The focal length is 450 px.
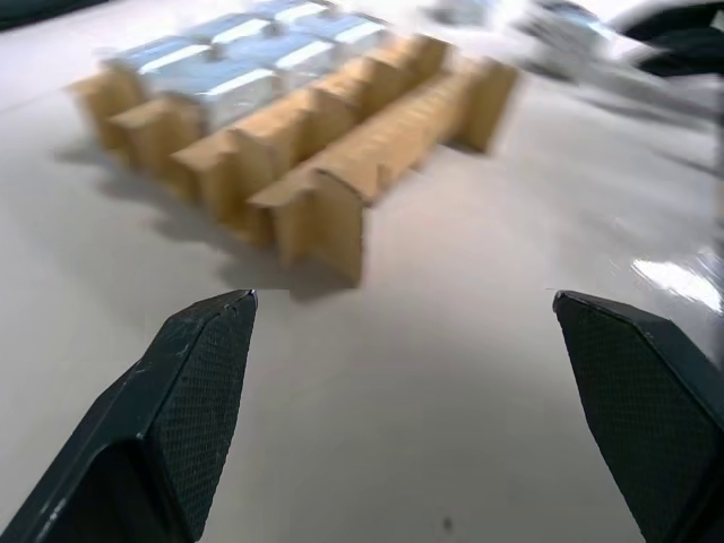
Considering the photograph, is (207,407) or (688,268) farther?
(688,268)

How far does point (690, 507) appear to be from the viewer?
0.060 meters

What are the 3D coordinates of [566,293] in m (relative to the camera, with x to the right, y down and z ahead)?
(0.045, 0.004, 0.098)

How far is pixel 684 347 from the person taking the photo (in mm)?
67

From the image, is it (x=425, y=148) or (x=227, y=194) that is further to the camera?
(x=425, y=148)

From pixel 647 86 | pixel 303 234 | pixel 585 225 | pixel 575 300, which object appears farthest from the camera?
pixel 647 86

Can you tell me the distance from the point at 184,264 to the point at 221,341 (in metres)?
0.113

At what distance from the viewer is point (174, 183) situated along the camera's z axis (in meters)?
0.215

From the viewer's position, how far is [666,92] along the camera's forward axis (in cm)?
33.4

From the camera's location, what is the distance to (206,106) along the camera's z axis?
0.199 m

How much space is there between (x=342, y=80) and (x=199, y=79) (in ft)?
0.250

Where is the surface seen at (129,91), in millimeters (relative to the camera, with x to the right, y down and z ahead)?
(-120, -93, 225)

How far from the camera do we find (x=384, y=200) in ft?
0.711

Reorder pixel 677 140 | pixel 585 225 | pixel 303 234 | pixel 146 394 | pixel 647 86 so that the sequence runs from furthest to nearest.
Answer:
pixel 647 86
pixel 677 140
pixel 585 225
pixel 303 234
pixel 146 394

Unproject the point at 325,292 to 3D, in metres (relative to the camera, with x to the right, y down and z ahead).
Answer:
(-0.015, 0.007, 0.174)

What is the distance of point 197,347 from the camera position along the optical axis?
6.9 cm

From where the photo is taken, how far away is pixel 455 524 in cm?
10.4

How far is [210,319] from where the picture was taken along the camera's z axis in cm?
7.6

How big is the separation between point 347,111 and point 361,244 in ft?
0.272

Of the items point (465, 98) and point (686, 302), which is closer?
point (686, 302)

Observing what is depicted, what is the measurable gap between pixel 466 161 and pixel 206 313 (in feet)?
0.659

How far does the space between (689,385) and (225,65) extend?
232mm

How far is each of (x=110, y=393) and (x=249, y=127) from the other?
0.165 meters
